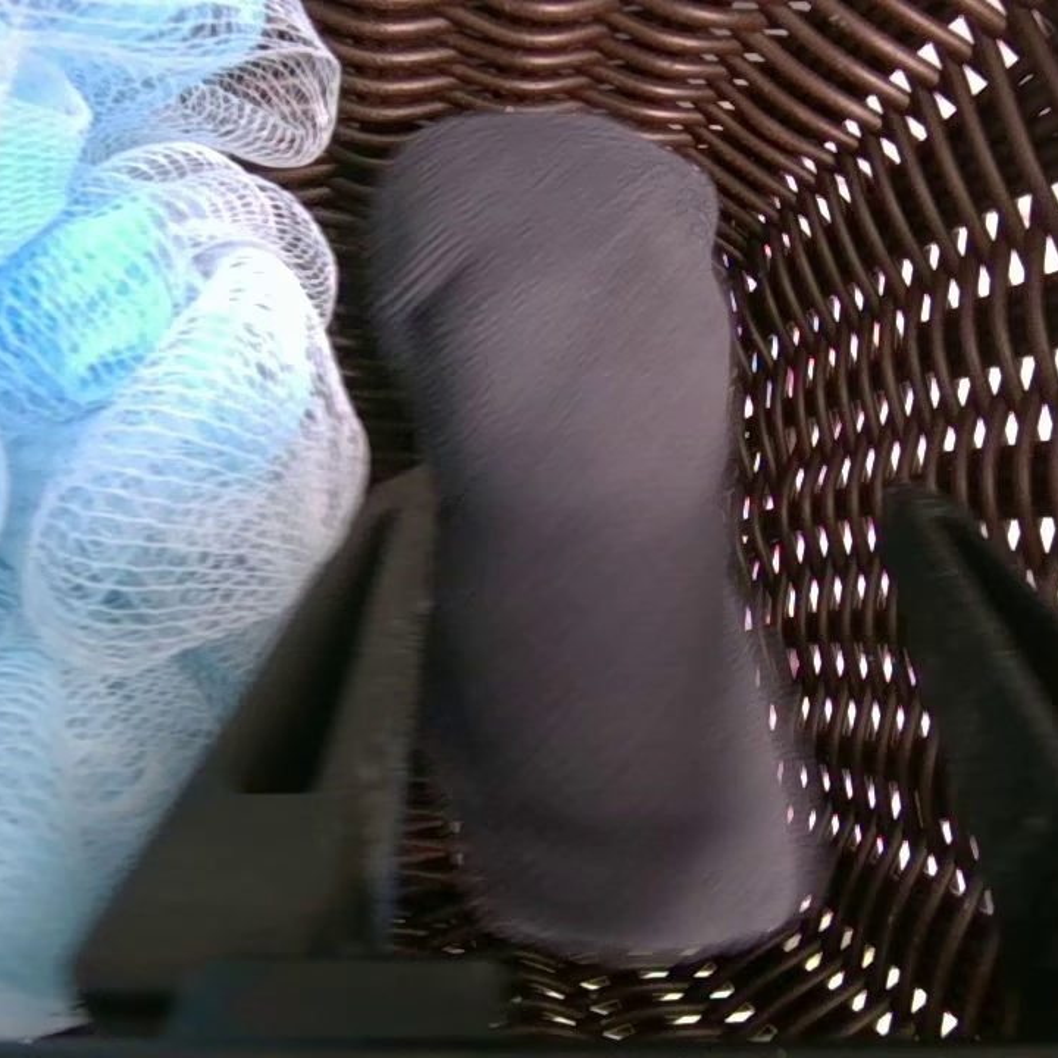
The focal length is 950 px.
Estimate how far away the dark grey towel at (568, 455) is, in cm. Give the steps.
Real span ~ 12.7 cm
Edges: (517, 115), (644, 959)
Span in pixels = sqrt((644 - 517)**2 + (959 - 115)**2) = 854 px
Distance = focal length * real span / span in pixels = 950 * 12.7 / 854 = 14.1 cm
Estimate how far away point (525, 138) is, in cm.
14.2
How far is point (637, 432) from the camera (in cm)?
13.8
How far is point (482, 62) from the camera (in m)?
0.15
